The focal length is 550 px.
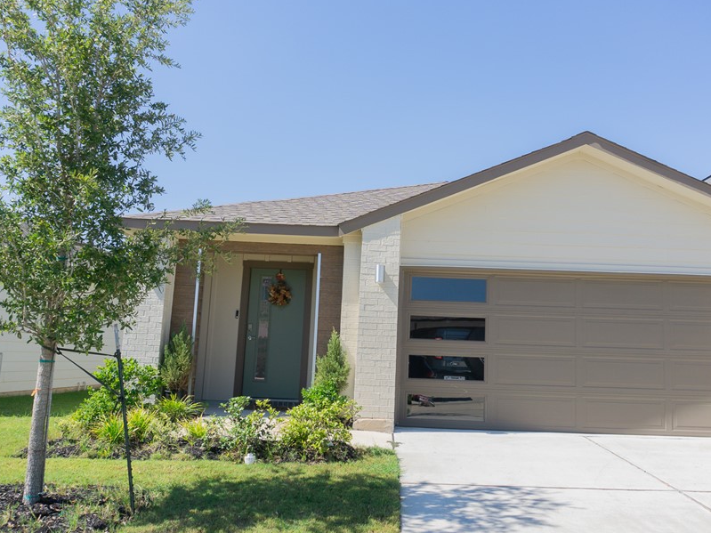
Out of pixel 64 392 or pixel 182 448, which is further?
pixel 64 392

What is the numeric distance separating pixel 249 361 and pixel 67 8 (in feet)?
22.4

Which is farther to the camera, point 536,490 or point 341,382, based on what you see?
point 341,382

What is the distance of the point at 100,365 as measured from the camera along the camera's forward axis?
44.3 feet

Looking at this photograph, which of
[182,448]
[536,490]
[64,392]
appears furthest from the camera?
[64,392]

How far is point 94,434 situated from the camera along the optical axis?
6.67m

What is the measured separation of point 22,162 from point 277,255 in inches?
221

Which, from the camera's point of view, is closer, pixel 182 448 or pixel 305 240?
pixel 182 448

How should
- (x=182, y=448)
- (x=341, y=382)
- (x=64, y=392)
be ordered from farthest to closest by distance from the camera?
(x=64, y=392)
(x=341, y=382)
(x=182, y=448)

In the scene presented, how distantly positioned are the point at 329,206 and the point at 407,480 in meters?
6.19

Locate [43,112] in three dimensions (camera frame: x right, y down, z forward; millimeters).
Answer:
(-2490, -1232, 4555)

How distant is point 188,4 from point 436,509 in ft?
16.1

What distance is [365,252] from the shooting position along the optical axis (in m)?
8.28

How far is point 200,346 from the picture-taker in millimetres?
10133

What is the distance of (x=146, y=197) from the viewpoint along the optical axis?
5013mm

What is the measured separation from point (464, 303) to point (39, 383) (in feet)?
18.8

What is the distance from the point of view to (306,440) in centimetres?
624

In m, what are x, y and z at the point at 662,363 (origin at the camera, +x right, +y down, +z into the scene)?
(4.67, 1.48, 8.23)

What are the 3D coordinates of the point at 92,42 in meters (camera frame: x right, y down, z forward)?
(-2.09, -1.79, 4.51)

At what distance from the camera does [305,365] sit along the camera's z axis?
9.93m

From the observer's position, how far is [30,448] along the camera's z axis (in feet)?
14.9

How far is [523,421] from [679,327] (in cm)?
282

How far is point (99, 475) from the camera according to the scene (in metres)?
5.30
